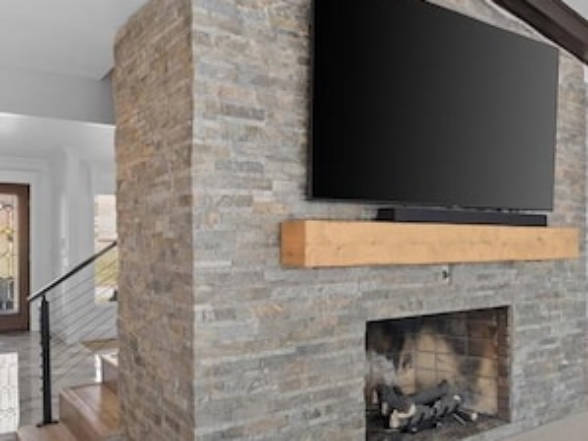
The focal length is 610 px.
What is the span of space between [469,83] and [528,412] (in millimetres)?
2017

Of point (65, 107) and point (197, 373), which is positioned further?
point (65, 107)

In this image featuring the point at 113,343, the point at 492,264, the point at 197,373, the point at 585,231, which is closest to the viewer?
the point at 197,373

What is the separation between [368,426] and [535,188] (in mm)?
1744

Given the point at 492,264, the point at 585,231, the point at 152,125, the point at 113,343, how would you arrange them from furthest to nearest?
the point at 113,343
the point at 585,231
the point at 492,264
the point at 152,125

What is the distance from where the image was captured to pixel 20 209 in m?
8.46

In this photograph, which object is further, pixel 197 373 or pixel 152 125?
pixel 152 125

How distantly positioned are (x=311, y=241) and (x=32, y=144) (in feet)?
17.4

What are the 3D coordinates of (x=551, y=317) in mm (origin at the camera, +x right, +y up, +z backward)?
(1675, -633, -3721)

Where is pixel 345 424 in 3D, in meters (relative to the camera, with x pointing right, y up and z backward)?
(0.24, -0.94, -2.76)

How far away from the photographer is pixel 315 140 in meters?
2.68

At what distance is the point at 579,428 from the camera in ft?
11.4

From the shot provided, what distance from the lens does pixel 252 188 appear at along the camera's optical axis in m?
2.59

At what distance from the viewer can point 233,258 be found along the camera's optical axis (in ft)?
8.27

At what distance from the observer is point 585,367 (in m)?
3.91

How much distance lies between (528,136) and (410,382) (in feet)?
5.78

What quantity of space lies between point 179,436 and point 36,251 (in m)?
6.52

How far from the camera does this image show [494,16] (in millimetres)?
3548

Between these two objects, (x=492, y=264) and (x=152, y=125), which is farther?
(x=492, y=264)

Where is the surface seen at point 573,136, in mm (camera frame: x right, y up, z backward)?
(1899, 570, -3919)

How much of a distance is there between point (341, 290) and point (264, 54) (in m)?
1.07

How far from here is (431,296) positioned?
3.09 metres

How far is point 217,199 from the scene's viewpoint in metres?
2.50
